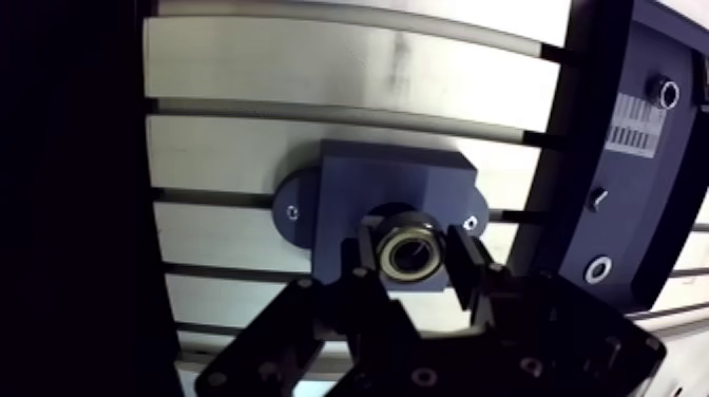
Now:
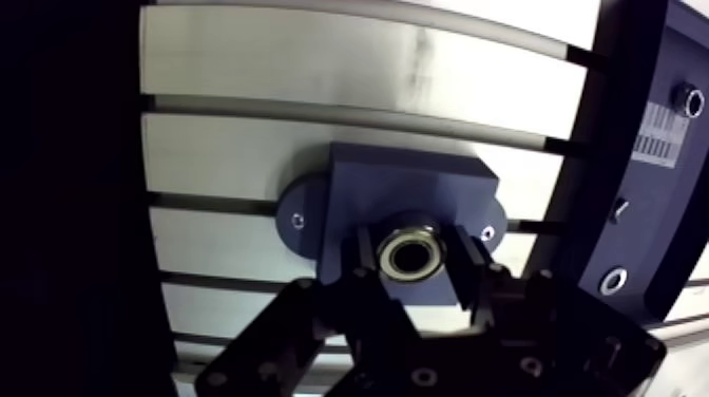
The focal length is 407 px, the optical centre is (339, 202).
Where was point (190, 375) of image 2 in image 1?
[193, 364]
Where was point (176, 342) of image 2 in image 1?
[179, 331]
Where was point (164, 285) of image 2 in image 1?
[167, 276]
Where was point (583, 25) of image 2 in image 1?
[555, 24]
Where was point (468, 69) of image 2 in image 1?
[445, 68]
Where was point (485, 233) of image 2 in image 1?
[468, 223]
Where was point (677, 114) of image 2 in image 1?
[654, 106]
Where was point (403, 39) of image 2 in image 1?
[382, 43]
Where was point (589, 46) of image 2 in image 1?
[561, 44]
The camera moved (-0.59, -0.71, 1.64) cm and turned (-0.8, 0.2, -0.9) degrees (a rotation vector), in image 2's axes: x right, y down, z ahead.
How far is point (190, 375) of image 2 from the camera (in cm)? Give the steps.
Same point in image 1: (193, 364)
Lens distortion: too large to triangulate
Depth by eye ≈ 24.3 cm
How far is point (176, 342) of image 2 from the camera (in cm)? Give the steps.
Same point in image 1: (179, 331)
Lens distortion: too large to triangulate
Depth by eye ≈ 24.1 cm
